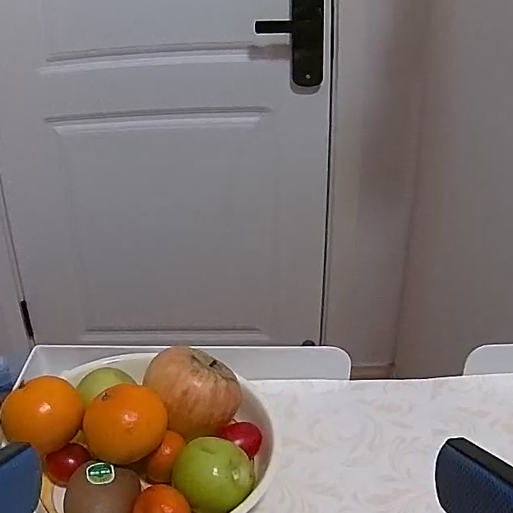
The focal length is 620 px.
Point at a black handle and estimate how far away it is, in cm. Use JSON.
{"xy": [301, 24], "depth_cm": 114.4}
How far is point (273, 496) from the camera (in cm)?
42.3
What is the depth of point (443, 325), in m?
1.154
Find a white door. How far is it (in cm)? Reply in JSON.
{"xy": [157, 66], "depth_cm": 121.5}
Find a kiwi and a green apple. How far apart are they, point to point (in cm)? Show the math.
Kiwi: pixel (99, 501), depth ≈ 36.6 cm
Green apple: pixel (211, 473), depth ≈ 37.6 cm
Difference across the image ≈ 7.2 cm
Depth difference = 37.6 - 36.6 = 1.0 cm
Distance = √(difference across the image² + depth difference²) = √(7.2² + 1.0²) = 7.3 cm
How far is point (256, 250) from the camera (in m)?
1.436
